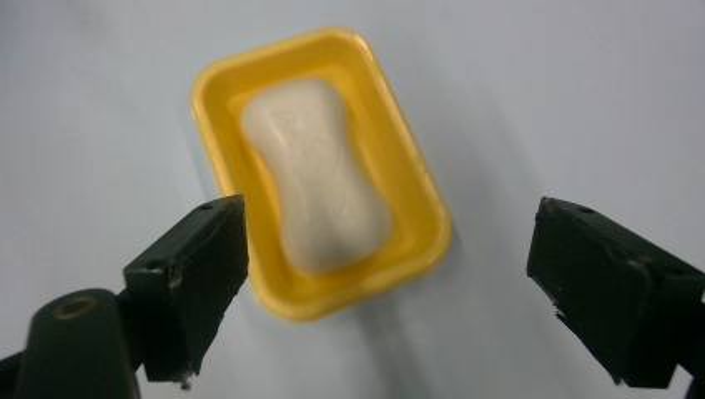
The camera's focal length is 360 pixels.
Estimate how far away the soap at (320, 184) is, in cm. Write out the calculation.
Real size ≈ 8.8 cm
Edges: (285, 81), (347, 264)
Size in pixels = √((347 − 285)² + (264 − 81)²) = 193 px
Distance from the camera = focal length × real size ÷ size in pixels = 360 × 8.8 ÷ 193 = 16.4 cm
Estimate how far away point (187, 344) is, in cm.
6.5
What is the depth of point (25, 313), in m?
0.177
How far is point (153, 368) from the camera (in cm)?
6.6
